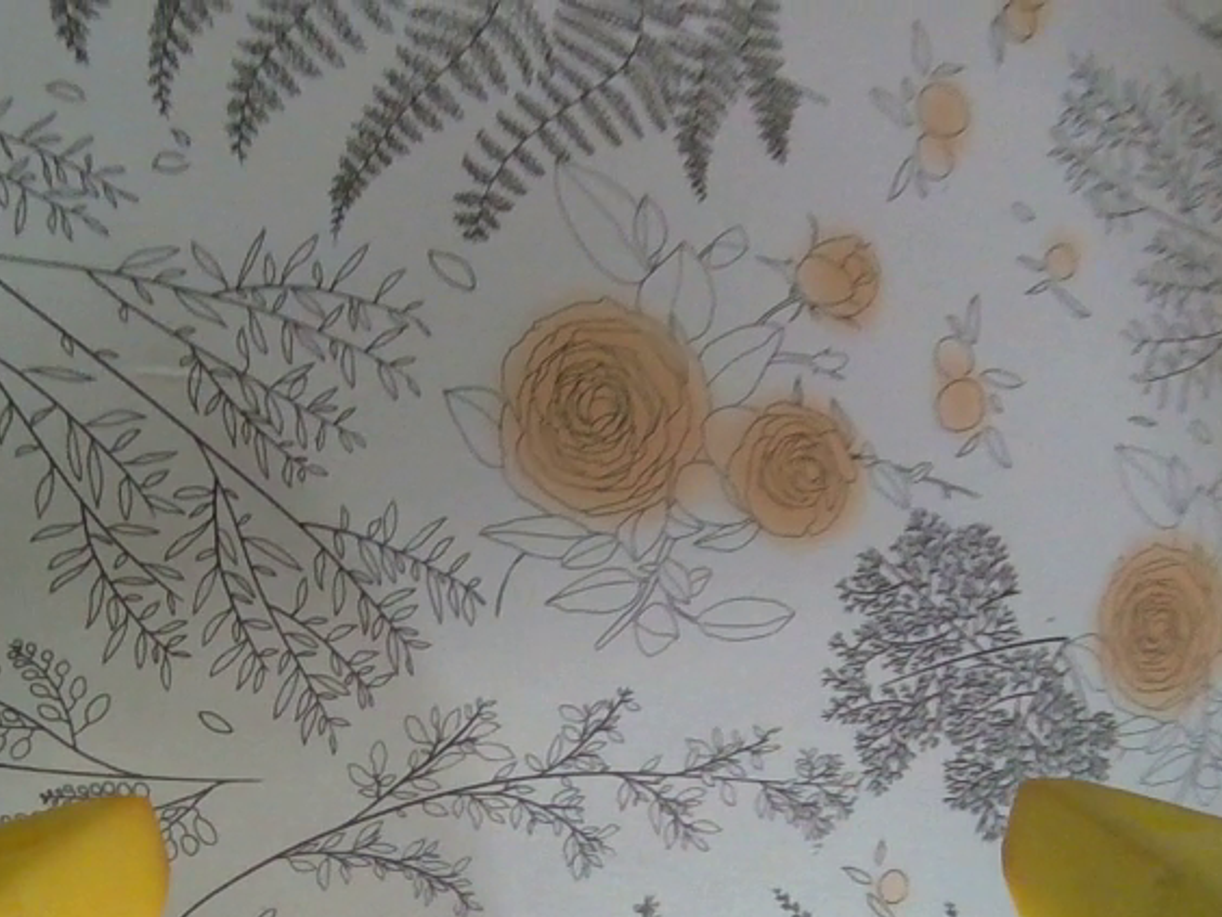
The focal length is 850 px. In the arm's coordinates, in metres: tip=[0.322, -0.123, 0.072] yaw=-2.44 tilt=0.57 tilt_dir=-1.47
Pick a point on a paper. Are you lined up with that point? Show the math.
Paper: pixel (575, 467)
Where the gripper would land: (471, 722)
Gap right in the image ≈ 0.019 m
Gap up in the image ≈ 0.044 m
Image right, in the arm's axes = (cos(yaw), sin(yaw)) = (cos(-2.44), sin(-2.44)) = (-0.764, -0.645)
Image up, in the arm's axes = (-sin(yaw), cos(yaw)) = (0.645, -0.764)
Move = gap right * image right + gap up * image up = 0.019 * (-0.764, -0.645) + 0.044 * (0.645, -0.764) = (0.014, -0.046) m
New position = tip + move = (0.322, -0.123) + (0.014, -0.046) = (0.336, -0.169) m
Length of the move = sqrt(0.014^2 + (-0.046)^2) = 0.048 m
Lined up (within 0.02 m)? 0.048 >= 0.02, so no
